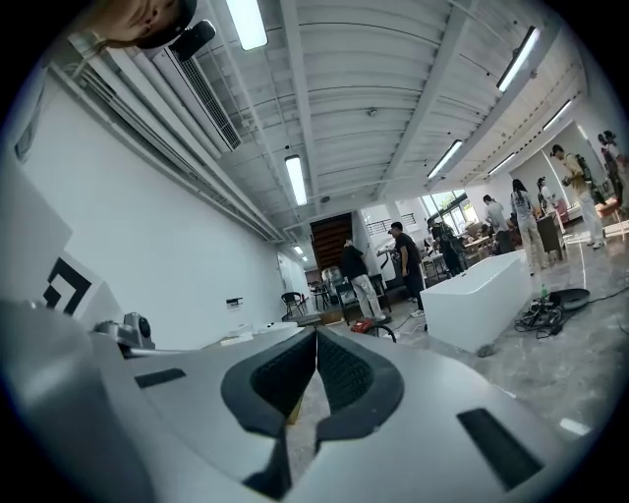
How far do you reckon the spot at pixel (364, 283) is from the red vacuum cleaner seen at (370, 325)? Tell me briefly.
Around 90 centimetres.
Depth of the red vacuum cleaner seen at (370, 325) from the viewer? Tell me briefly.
Approximately 154 centimetres.
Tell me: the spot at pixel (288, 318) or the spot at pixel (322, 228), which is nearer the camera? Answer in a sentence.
The nearer one is the spot at pixel (288, 318).
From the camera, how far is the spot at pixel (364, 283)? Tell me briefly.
Roughly 236 centimetres.
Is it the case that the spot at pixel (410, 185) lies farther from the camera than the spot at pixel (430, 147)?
yep
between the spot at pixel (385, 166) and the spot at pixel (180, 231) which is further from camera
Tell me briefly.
The spot at pixel (385, 166), I'd say.
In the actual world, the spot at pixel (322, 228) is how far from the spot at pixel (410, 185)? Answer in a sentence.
I'd say 288 centimetres.
